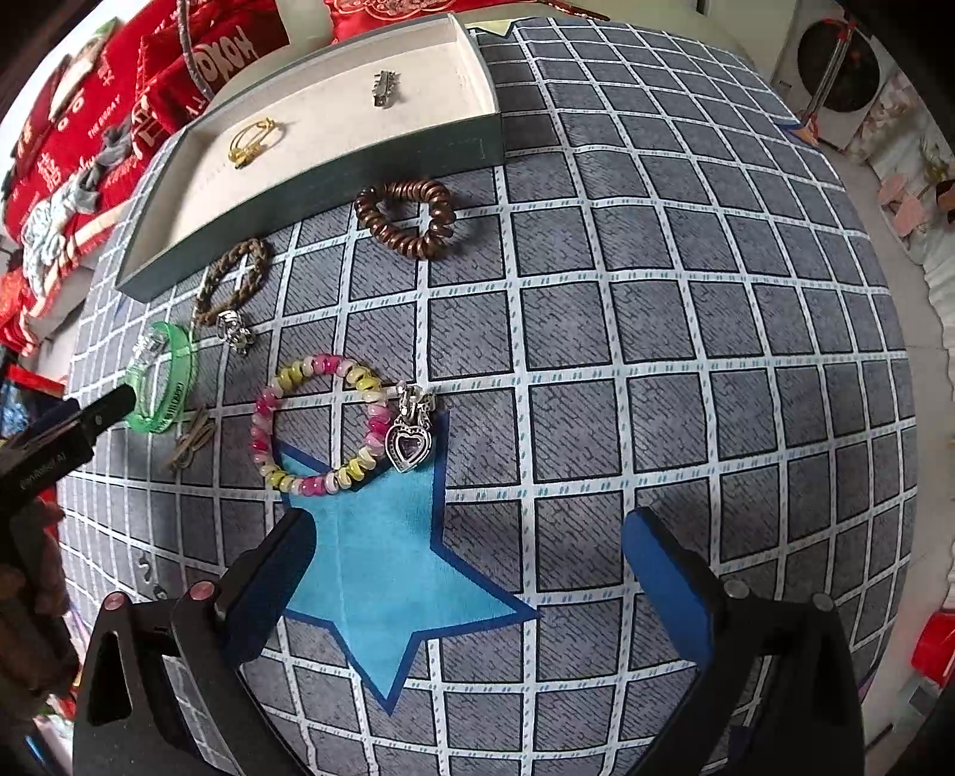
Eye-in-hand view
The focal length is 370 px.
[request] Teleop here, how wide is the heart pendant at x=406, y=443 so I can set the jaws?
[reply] 0.7 in
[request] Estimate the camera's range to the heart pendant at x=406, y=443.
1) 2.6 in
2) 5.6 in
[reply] 2)
